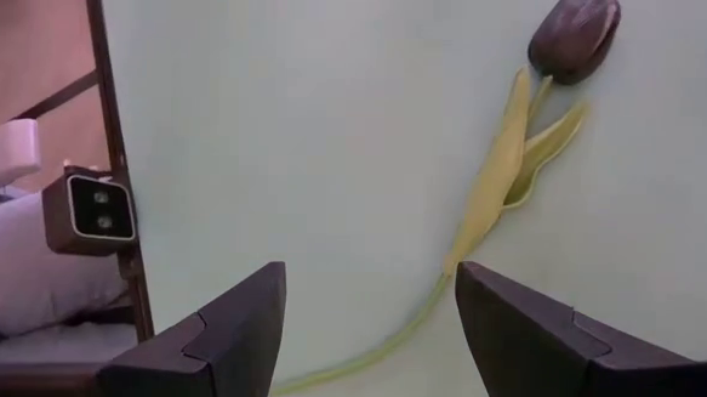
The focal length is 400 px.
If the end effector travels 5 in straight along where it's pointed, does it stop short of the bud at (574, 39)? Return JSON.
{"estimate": false}
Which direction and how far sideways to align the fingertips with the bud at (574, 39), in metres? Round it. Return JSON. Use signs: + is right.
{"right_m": 0.09}
